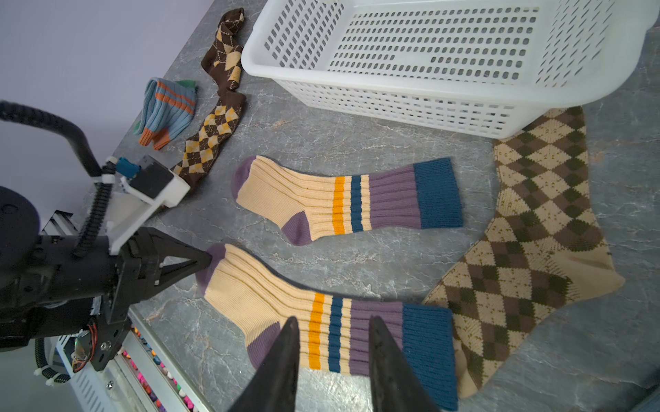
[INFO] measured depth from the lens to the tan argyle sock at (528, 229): 21 cm.
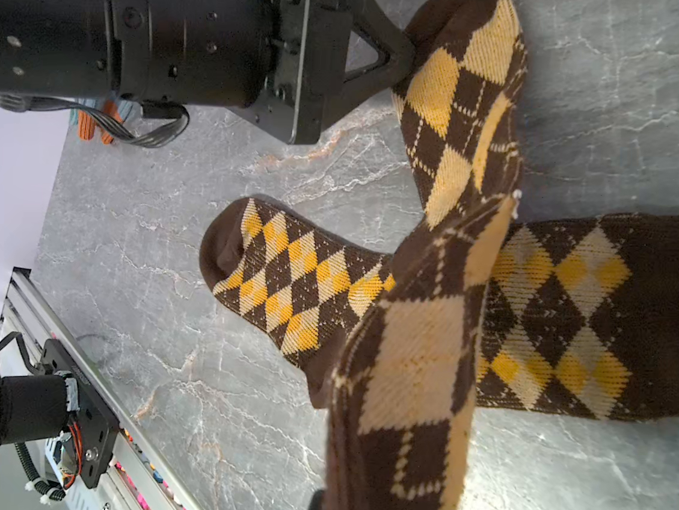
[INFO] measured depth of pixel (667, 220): 16 cm.
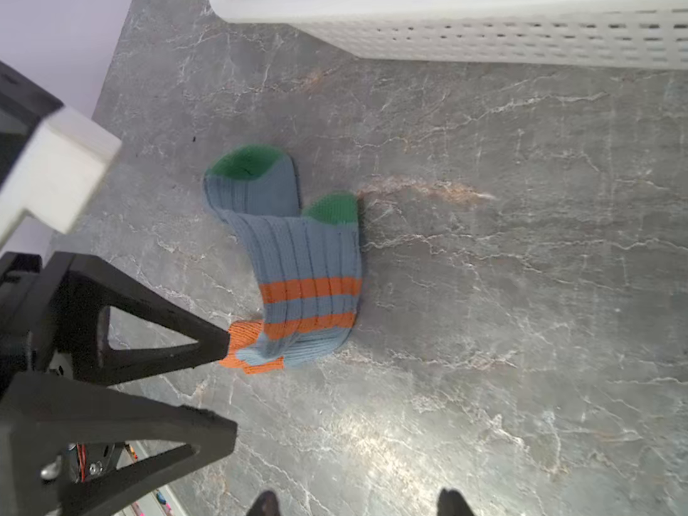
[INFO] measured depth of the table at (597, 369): 19 cm.
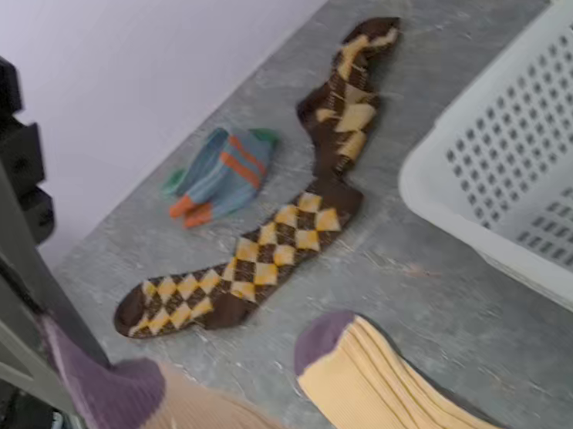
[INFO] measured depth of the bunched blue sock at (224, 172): 58 cm.
